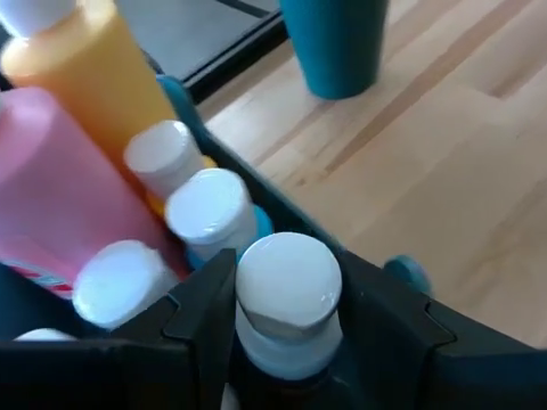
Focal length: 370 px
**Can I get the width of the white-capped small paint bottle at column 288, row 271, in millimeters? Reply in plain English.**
From the image, the width of the white-capped small paint bottle at column 288, row 271 is estimated at 24 mm.

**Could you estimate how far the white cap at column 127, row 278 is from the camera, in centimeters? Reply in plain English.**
The z-distance from the camera to the white cap at column 127, row 278 is 10.8 cm.

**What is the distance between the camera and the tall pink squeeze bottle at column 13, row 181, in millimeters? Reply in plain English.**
The range from the camera to the tall pink squeeze bottle at column 13, row 181 is 95 mm.

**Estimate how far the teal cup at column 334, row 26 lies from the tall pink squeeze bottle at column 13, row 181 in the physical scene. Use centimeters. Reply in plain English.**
Measured point to point, the tall pink squeeze bottle at column 13, row 181 and the teal cup at column 334, row 26 are 19.8 cm apart.

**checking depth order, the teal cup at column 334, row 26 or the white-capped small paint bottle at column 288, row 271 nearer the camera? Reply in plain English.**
Of the teal cup at column 334, row 26 and the white-capped small paint bottle at column 288, row 271, nearest the camera position is the white-capped small paint bottle.

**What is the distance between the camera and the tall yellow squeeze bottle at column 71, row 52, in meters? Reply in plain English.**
The depth of the tall yellow squeeze bottle at column 71, row 52 is 0.124 m.

